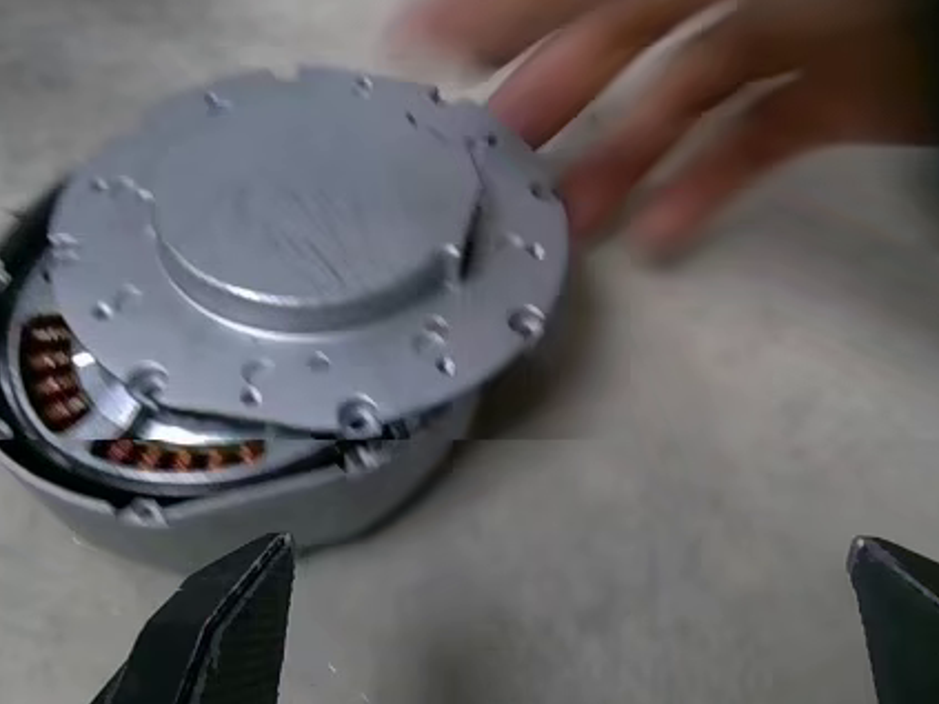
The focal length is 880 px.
I'm curious how wide the round grey housing at column 238, row 332 is. No need to be exact. Answer in a sentence. The estimated width of the round grey housing at column 238, row 332 is 11 centimetres.
Camera distance of the round grey housing at column 238, row 332? No need to be exact. Answer in a sentence. The estimated depth of the round grey housing at column 238, row 332 from the camera is 14 centimetres.
